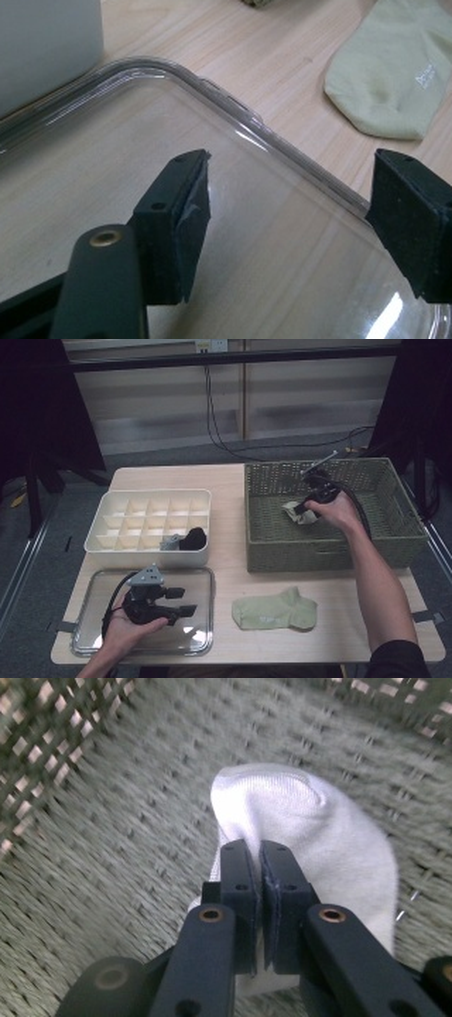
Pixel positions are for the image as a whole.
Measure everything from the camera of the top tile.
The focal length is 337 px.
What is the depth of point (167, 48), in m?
0.191
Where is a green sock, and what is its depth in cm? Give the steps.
Pixel: (397, 68)
Opposite edges: (351, 37), (445, 93)
Size in the image = sqrt((445 - 351)^2 + (93 - 37)^2) = 109 px
Real size: about 7.6 cm
Distance = focal length * real size / size in the image = 337 * 7.6 / 109 = 23.5 cm
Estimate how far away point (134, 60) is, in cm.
17.5
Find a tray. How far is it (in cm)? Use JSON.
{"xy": [87, 144], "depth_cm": 14.6}
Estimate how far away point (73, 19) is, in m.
0.138
